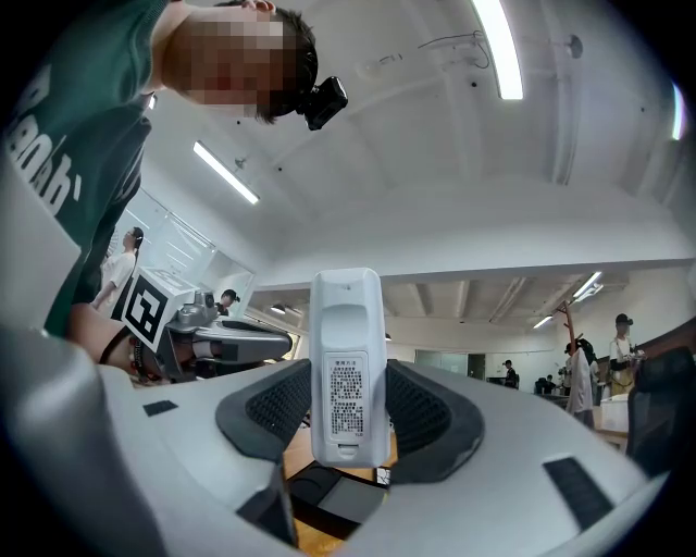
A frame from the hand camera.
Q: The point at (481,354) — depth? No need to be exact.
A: 4.7 m
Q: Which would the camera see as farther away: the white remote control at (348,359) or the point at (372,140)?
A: the point at (372,140)
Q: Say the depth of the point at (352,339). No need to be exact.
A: 0.1 m
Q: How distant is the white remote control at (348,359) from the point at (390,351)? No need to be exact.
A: 6.9 m
